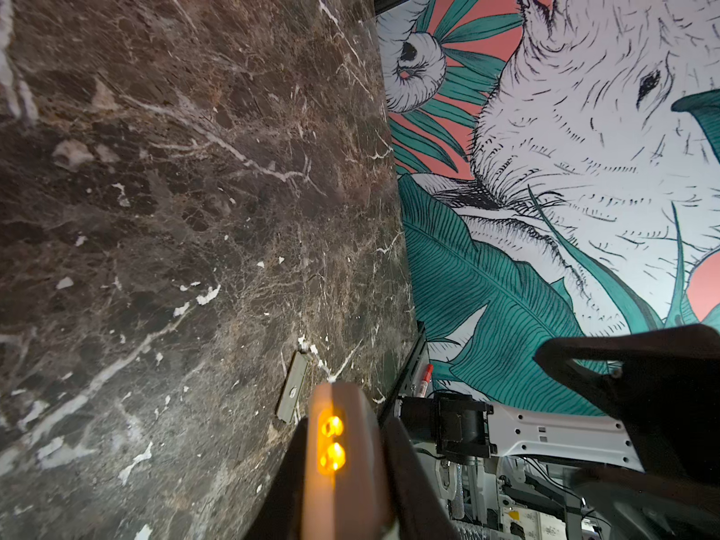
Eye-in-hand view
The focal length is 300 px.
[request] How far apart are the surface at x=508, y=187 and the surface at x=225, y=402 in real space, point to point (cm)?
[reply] The estimated distance from the surface at x=225, y=402 to the surface at x=508, y=187 is 68 cm.
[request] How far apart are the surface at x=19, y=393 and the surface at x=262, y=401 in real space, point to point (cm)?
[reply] The estimated distance from the surface at x=262, y=401 to the surface at x=19, y=393 is 15 cm.
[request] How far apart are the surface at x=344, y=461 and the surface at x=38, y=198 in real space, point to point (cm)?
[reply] The estimated distance from the surface at x=38, y=198 to the surface at x=344, y=461 is 17 cm.
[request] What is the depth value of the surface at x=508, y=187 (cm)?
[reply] Seen from the camera, the surface at x=508, y=187 lies at a depth of 68 cm.
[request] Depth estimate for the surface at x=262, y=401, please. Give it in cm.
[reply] The range from the camera to the surface at x=262, y=401 is 25 cm.
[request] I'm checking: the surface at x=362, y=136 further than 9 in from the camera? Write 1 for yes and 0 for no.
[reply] 1
